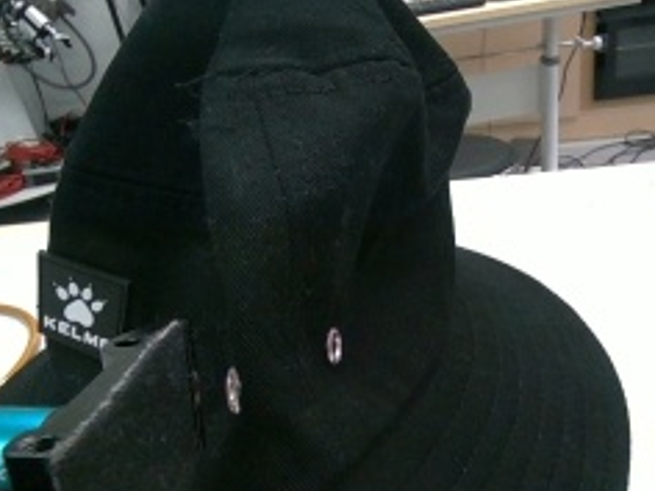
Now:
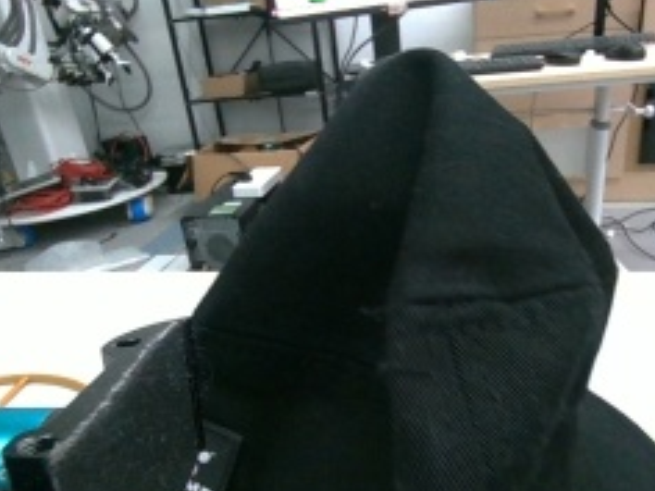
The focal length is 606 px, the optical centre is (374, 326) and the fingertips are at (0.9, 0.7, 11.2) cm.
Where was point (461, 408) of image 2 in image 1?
[263, 153]
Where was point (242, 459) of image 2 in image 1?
[133, 304]
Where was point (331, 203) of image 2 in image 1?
[163, 32]
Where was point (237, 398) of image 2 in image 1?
[121, 245]
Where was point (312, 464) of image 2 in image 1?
[193, 296]
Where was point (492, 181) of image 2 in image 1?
out of view
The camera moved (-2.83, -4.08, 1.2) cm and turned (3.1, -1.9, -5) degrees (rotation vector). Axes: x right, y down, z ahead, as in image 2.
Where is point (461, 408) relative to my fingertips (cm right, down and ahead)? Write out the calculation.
Match in image 1: (263, 153)
Lens distortion: small
With the camera's turn undone = (263, 153) rotated by (-3.1, 1.9, 5) degrees = (299, 181)
Shift in y = 181 − 408 = -227 px
Pixels from centre = 181 − 326 = -145 px
Depth = (focal length × move down − pixels from centre × move ahead) / shift = (606 × (-4.08) − (-145) × 1.2) / (-227) = (-2472.48 − (-174)) / (-227) = -2298.48 / (-227) = 10.1 cm
Right of the camera = (x − centre x) × depth / focal length = (461 − 374) × 10.1 / 606 = 1.4 cm
Down from the camera = (y − centre y) × depth / focal length = (408 − 326) × 10.1 / 606 = 1.4 cm
Offset = (right, down, depth) − fingertips = (1.4, 1.4, 10.1) − (0.9, 0.7, 11.2) = (0.5, 0.7, -1.1) cm
Is that point where the fingertips would close? yes
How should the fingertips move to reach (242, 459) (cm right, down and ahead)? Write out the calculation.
Match in image 1: (133, 304)
Lens distortion: small
With the camera's turn undone = (133, 304) rotated by (-3.1, 1.9, 5) degrees = (158, 317)
Shift in y = 317 − 459 = -142 px
Pixels from centre = 317 − 326 = -9 px
Depth = (focal length × move down − pixels from centre × move ahead) / shift = (606 × (-4.08) − (-9) × 1.2) / (-142) = (-2472.48 − (-10.8)) / (-142) = -2461.68 / (-142) = 17.3 cm
Right of the camera = (x − centre x) × depth / focal length = (242 − 374) × 17.3 / 606 = -3.8 cm
Down from the camera = (y − centre y) × depth / focal length = (459 − 326) × 17.3 / 606 = 3.8 cm
Offset = (right, down, depth) − fingertips = (-3.8, 3.8, 17.3) − (0.9, 0.7, 11.2) = (-4.7, 3.1, 6.1) cm
Is that point where the fingertips would close? no
